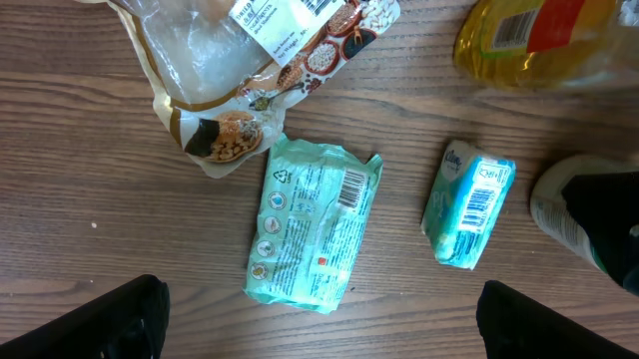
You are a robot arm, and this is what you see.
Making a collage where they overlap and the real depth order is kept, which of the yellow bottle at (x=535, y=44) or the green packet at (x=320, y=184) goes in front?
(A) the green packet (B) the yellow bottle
(B) the yellow bottle
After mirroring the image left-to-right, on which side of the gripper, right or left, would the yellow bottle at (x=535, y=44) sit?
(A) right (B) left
(B) left
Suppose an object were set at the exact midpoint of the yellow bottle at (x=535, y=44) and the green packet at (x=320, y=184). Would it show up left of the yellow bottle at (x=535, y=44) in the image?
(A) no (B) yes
(B) yes
